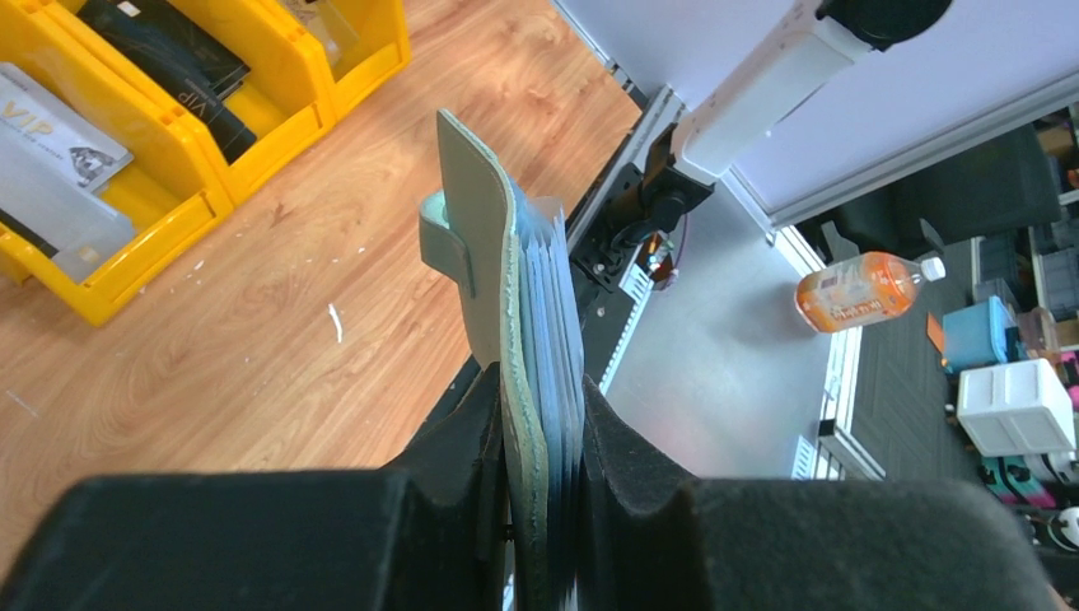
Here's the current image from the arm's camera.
If the robot picked up the yellow bin at (167, 190), it would carry it to the orange bottle by moving it to the right in the frame.
Sliding the orange bottle over to the yellow bin at (167, 190) would move it in the image in this vertical direction: up.
Against the yellow bin at (167, 190), in depth from the camera, the orange bottle is farther.
